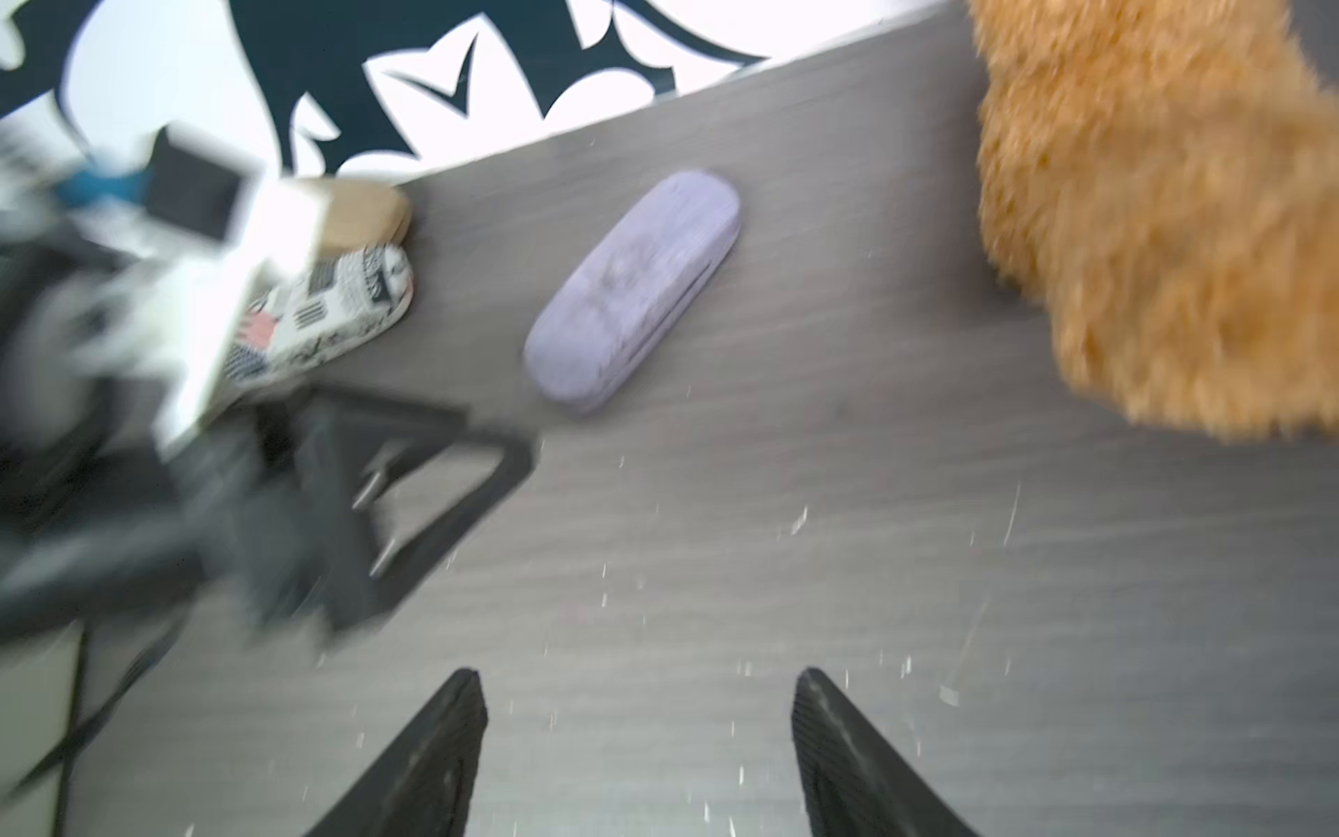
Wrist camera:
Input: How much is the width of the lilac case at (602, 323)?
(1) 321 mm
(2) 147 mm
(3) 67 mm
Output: (3) 67 mm
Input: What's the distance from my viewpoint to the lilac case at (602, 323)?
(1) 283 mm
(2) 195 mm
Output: (1) 283 mm
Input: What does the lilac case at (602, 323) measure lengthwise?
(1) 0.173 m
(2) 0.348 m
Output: (1) 0.173 m
